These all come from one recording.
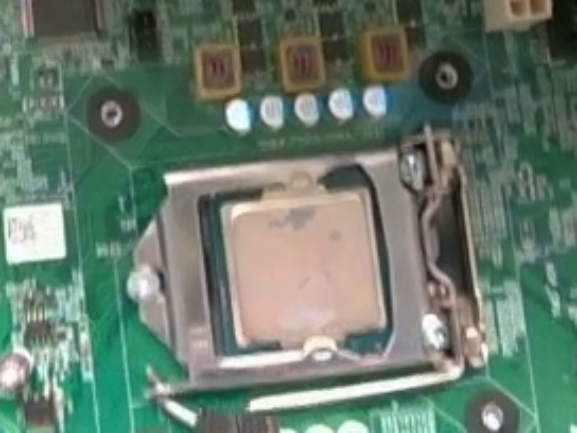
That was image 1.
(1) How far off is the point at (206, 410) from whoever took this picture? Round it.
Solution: about 7 in
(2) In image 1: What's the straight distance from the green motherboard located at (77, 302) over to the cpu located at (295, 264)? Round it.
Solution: about 2 in
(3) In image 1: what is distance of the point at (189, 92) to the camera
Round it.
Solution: about 7 in
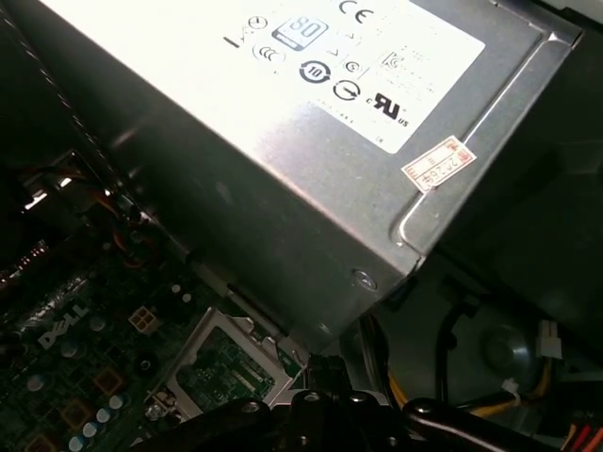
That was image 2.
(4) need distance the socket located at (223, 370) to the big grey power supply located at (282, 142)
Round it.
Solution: about 6 in
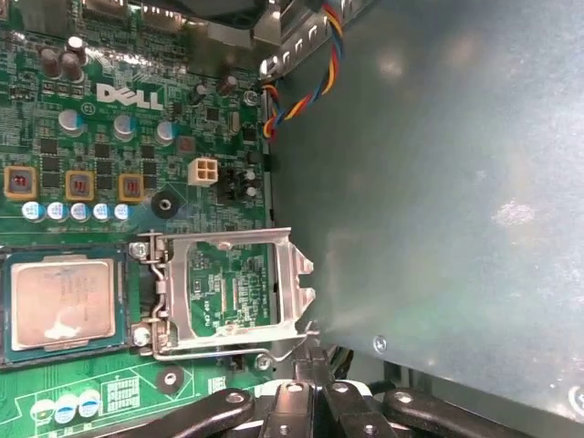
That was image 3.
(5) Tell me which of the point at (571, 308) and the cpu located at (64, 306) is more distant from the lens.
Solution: the cpu located at (64, 306)
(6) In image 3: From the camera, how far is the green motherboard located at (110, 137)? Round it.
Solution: about 6 in
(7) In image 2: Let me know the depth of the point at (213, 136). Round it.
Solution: about 3 in
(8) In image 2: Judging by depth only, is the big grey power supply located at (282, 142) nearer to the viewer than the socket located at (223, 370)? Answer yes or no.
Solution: yes
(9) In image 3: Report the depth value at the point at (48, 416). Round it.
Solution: about 5 in
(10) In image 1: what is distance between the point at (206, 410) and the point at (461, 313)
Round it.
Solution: about 2 in
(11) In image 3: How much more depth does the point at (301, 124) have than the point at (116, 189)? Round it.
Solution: about 1 in
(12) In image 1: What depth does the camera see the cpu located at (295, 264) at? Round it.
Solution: about 7 in
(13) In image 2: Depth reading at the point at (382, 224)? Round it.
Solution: about 3 in
